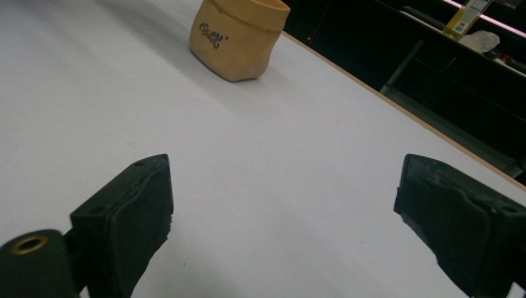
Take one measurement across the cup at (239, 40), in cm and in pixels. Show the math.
Physical span ≈ 8.5 cm
Opposite edges: (190, 40), (276, 40)
Span in the image = 276 − 190 = 86 px
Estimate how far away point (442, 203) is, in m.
0.075
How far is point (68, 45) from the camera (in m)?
0.213
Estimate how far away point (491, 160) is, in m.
1.441
